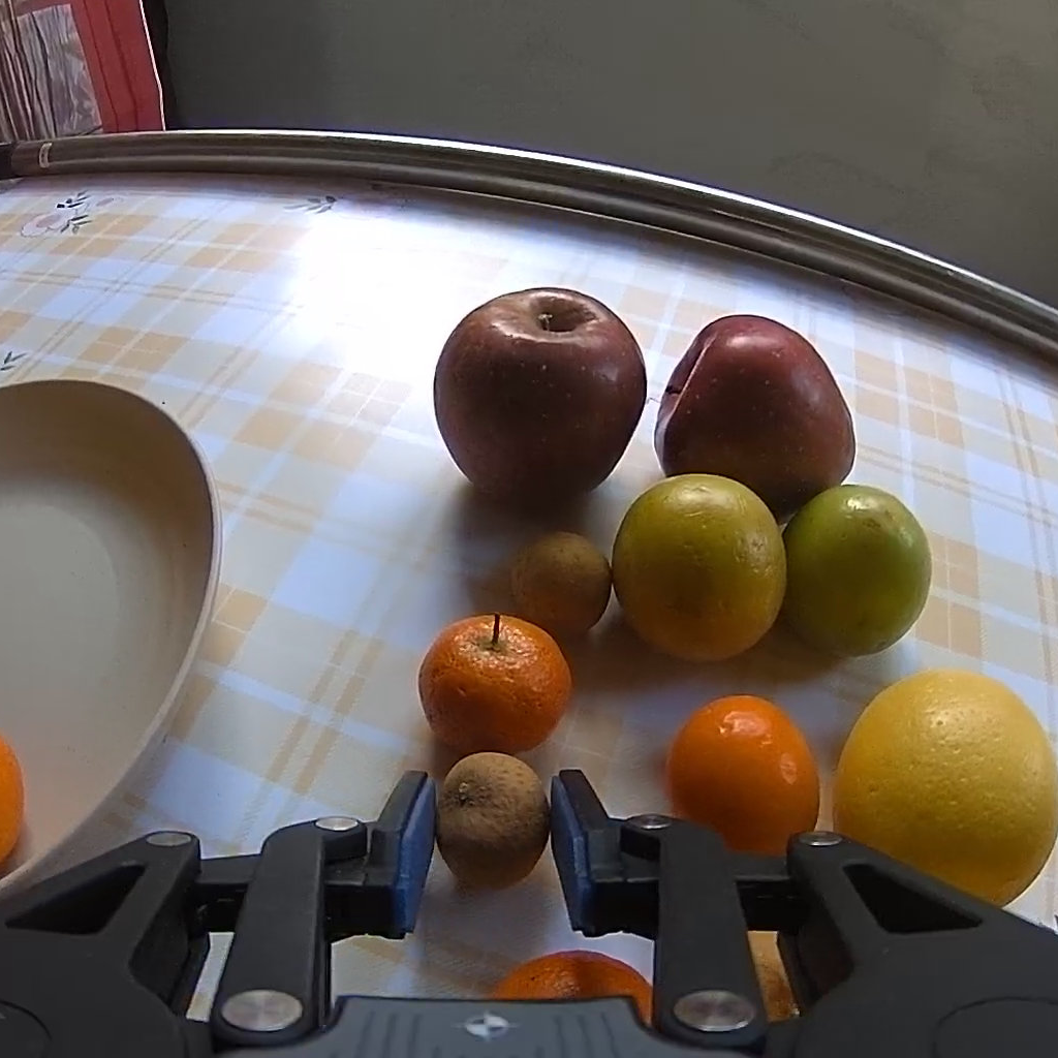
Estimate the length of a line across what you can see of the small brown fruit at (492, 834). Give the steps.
Actual span ≈ 2.5 cm
Edges: (492, 752), (492, 887)
Span in pixels = 887 - 752 = 135 px
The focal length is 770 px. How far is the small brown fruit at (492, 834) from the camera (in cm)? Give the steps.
Distance from the camera = focal length × actual span / span in pixels = 770 × 2.5 / 135 = 14.3 cm
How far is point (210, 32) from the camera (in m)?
1.20
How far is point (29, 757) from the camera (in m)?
0.18
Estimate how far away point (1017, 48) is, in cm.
74.5
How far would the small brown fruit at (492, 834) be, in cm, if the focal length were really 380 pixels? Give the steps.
Distance from the camera = focal length × actual span / span in pixels = 380 × 2.5 / 135 = 7.0 cm
